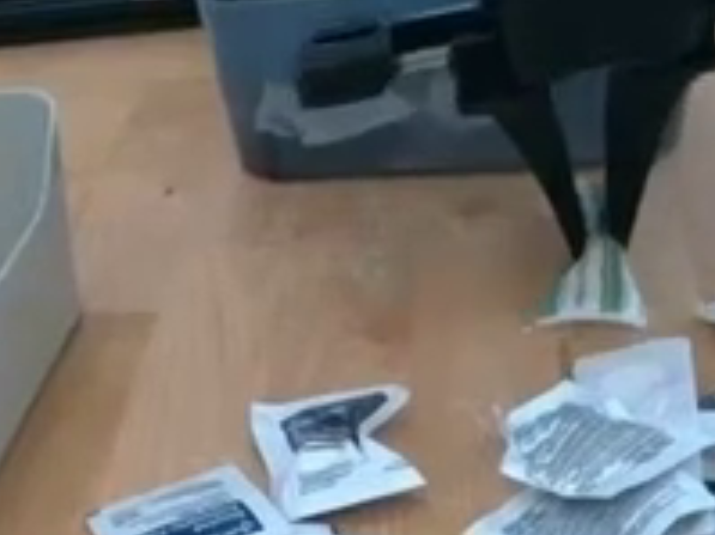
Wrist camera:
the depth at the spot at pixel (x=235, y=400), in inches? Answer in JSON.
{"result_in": 15}
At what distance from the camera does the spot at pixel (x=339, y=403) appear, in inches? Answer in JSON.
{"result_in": 14}
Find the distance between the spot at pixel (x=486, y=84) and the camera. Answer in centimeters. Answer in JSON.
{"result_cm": 39}
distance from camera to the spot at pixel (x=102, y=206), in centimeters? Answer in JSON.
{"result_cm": 50}
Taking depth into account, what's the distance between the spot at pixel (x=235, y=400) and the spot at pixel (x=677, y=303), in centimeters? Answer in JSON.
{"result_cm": 15}
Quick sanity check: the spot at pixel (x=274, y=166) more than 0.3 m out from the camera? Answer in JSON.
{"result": true}
